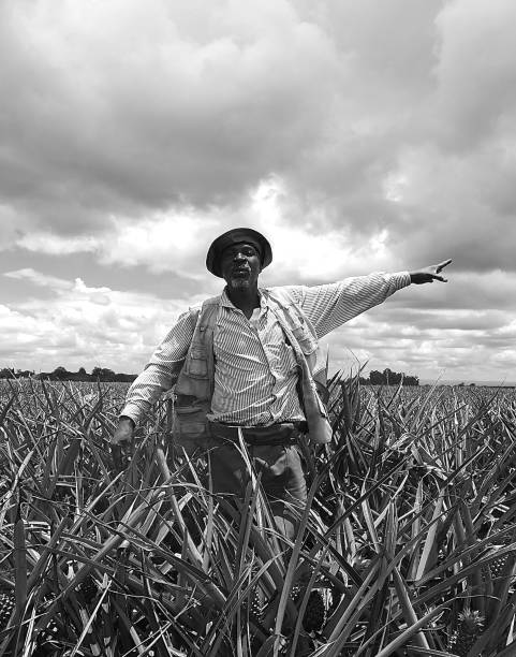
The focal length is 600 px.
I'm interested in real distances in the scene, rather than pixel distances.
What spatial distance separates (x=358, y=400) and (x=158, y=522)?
87.1 inches

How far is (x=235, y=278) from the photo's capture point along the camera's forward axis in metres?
3.19

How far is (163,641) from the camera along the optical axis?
5.12ft

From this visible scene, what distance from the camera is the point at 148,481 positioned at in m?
2.28

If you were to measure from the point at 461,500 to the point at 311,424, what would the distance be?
4.76 ft

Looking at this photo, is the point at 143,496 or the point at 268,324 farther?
the point at 268,324

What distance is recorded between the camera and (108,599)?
66.4 inches

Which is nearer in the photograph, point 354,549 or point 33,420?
point 354,549

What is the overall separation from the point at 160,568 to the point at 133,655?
25cm

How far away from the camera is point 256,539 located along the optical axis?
1.68 m

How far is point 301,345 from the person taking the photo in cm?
330

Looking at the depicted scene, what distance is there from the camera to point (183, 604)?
5.33 ft

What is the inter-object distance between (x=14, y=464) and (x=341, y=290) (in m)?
1.99

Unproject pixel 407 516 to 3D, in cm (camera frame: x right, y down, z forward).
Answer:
(62, 79, 249)

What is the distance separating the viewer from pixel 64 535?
1.60m

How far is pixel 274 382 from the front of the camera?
3125mm

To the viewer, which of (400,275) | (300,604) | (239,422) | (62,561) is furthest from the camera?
(400,275)

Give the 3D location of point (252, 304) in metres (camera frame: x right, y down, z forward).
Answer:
(-0.03, -0.13, 3.32)

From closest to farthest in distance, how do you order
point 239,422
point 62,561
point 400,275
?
point 62,561
point 239,422
point 400,275

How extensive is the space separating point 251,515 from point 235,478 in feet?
5.32

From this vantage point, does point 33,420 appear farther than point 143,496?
Yes

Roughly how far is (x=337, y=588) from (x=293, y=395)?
1641mm

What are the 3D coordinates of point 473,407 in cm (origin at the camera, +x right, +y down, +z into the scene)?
(209, 76, 579)
